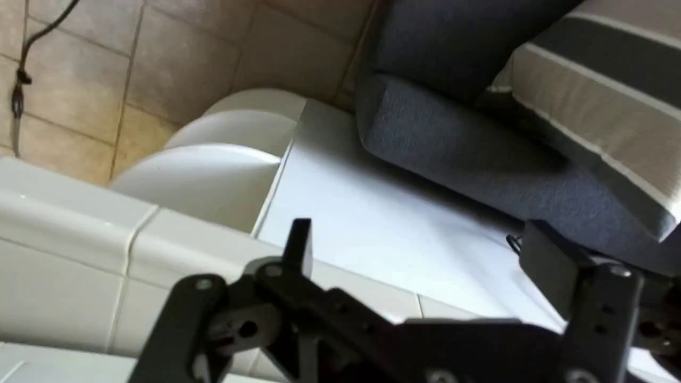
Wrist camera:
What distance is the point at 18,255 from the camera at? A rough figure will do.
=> 39 centimetres
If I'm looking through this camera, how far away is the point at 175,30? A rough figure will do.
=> 113 centimetres
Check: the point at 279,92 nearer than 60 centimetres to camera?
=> no
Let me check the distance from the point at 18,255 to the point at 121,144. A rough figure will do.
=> 101 centimetres
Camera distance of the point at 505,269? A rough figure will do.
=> 65 centimetres
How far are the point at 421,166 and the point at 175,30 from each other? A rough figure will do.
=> 89 centimetres
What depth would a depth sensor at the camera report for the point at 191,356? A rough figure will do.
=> 8 centimetres
